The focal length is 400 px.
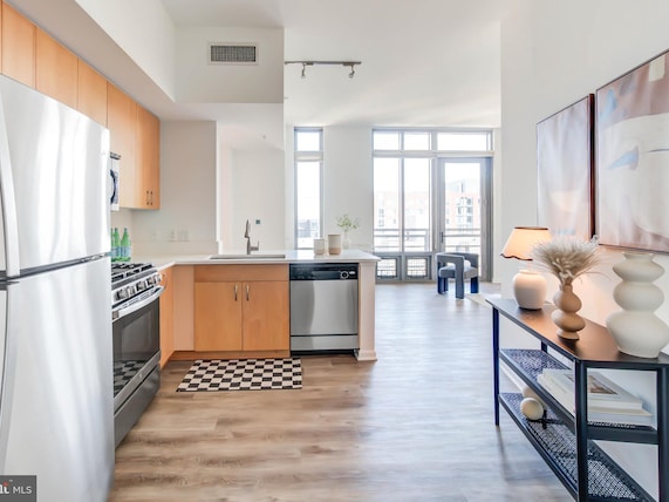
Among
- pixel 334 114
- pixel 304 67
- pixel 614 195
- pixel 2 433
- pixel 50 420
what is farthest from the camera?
pixel 334 114

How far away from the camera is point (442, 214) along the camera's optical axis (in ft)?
26.1

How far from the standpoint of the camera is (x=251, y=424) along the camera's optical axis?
93.3 inches

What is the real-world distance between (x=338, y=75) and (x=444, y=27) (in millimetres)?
1537

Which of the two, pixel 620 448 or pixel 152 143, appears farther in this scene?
pixel 152 143

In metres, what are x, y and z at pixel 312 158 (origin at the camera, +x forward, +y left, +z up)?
(7.72, 0.44, 1.79)

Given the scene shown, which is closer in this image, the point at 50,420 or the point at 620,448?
the point at 50,420

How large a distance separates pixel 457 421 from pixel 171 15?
3611 mm

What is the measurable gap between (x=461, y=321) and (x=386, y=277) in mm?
3244

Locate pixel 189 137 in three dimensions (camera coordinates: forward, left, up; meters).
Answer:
(3.98, 1.47, 1.14)

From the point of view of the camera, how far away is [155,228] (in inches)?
156

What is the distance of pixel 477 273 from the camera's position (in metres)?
6.82

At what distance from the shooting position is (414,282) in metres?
7.98

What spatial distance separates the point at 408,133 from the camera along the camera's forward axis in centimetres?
788

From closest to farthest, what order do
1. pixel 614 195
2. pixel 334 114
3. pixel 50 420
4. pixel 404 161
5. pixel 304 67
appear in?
1. pixel 50 420
2. pixel 614 195
3. pixel 304 67
4. pixel 334 114
5. pixel 404 161

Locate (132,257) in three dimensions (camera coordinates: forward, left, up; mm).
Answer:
(3695, 1890, -60)

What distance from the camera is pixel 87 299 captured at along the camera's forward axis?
59.2 inches

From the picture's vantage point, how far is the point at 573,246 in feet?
5.59

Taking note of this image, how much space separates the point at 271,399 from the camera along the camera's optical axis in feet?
8.89

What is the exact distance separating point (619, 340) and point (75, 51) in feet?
10.4

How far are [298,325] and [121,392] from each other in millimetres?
1661

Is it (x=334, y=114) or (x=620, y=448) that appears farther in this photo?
(x=334, y=114)

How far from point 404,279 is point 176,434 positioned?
20.4 feet
